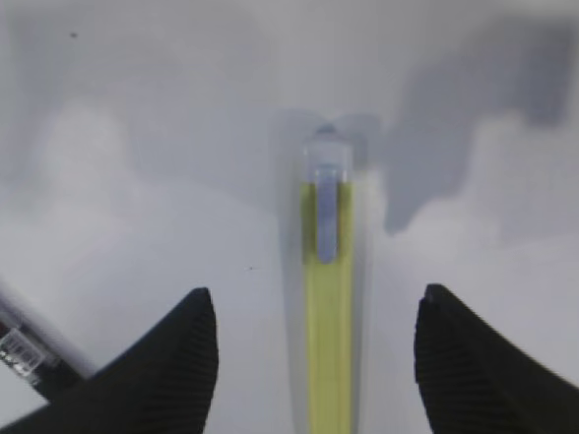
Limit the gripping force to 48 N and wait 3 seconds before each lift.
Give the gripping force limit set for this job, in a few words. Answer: 48 N
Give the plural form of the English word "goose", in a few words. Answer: Geese
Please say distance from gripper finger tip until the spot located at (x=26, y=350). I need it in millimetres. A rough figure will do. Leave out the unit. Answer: 113
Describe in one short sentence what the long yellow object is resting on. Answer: The long yellow object is resting on a pale, whitish surface.
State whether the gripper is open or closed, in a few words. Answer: It is open.
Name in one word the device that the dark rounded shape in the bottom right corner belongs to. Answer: Gripper
